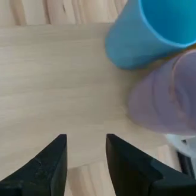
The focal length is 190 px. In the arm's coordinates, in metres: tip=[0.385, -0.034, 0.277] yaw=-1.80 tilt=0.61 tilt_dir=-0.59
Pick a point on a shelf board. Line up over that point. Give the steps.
Shelf board: pixel (13, 89)
Where the gripper would land: (52, 143)
Error right in the image: about -0.052 m
Error up in the image: about 0.067 m
Image right, in the arm's axes = (cos(yaw), sin(yaw)) = (cos(-1.80), sin(-1.80)) = (-0.227, -0.974)
Image up, in the arm's axes = (-sin(yaw), cos(yaw)) = (0.974, -0.227)
Move = error right * image right + error up * image up = -0.052 * (-0.227, -0.974) + 0.067 * (0.974, -0.227) = (0.077, 0.035) m
Goal = tip + move = (0.385, -0.034) + (0.077, 0.035) = (0.462, 0.001) m
Length of the move = sqrt(0.077^2 + 0.035^2) = 0.085 m
Lined up before moving (within 0.02 m)? 0.085 >= 0.02, so no
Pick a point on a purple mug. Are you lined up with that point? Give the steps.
Purple mug: pixel (184, 89)
Where the gripper would land: (52, 143)
Error right in the image: about 0.154 m
Error up in the image: about 0.067 m
Image right, in the arm's axes = (cos(yaw), sin(yaw)) = (cos(-1.80), sin(-1.80)) = (-0.227, -0.974)
Image up, in the arm's axes = (-sin(yaw), cos(yaw)) = (0.974, -0.227)
Move = error right * image right + error up * image up = 0.154 * (-0.227, -0.974) + 0.067 * (0.974, -0.227) = (0.030, -0.165) m
Goal = tip + move = (0.385, -0.034) + (0.030, -0.165) = (0.415, -0.199) m
Length of the move = sqrt(0.030^2 + (-0.165)^2) = 0.168 m
Lined up (within 0.02 m)? 0.168 >= 0.02, so no
